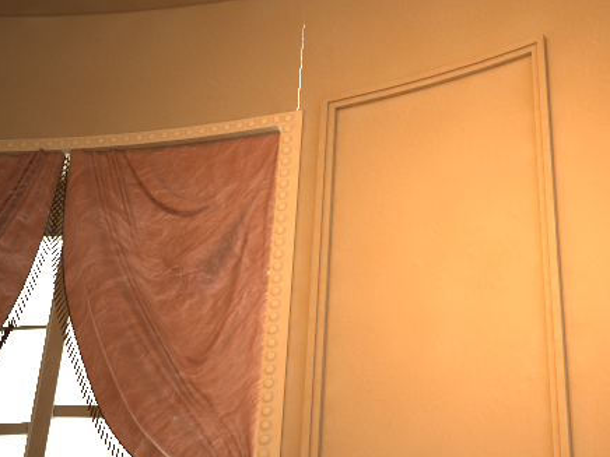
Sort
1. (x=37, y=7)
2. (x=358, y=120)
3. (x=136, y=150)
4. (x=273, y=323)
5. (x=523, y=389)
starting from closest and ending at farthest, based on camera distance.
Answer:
(x=523, y=389) → (x=273, y=323) → (x=358, y=120) → (x=136, y=150) → (x=37, y=7)

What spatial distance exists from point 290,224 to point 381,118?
1.32ft

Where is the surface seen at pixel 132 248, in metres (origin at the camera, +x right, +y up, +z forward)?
(-0.48, -0.06, 3.67)

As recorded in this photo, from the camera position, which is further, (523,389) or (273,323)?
(273,323)

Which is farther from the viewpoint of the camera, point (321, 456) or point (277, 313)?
point (277, 313)

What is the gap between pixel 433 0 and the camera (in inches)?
146

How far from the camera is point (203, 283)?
3490 mm

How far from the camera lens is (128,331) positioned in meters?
3.49

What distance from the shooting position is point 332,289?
3.34 metres

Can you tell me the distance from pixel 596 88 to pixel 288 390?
1.12 meters

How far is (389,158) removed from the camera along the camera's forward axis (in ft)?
11.4

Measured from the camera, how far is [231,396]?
3.31m

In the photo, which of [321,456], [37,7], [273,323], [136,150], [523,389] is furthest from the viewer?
[37,7]

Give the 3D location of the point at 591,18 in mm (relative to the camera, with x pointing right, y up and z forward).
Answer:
(774, 574, 3314)

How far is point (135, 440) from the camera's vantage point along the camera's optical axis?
3.34 meters

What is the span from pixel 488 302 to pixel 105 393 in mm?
1069

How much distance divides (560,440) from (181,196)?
1434 mm

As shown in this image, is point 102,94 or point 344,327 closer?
point 344,327

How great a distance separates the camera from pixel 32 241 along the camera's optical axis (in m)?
3.73

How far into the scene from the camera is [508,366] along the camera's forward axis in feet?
9.68

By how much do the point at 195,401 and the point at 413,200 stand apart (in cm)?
78

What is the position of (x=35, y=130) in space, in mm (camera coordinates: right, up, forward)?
(-798, 295, 3944)

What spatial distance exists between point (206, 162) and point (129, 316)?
1.76 feet
